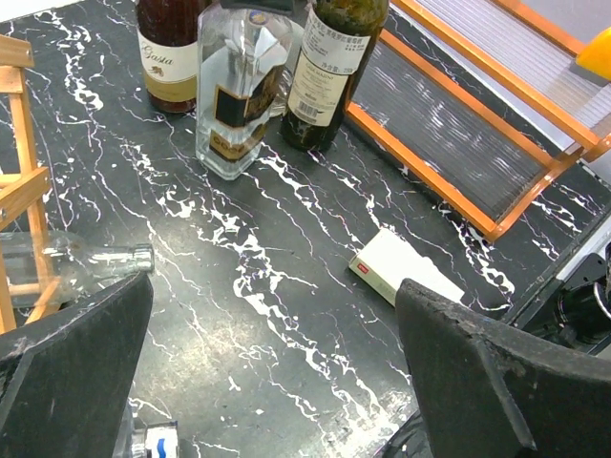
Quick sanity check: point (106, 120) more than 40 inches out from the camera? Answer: no
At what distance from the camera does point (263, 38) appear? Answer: 34.6 centimetres
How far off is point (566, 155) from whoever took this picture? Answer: 54.0 centimetres
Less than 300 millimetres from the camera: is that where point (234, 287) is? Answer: no
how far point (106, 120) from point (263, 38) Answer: 26.0 centimetres
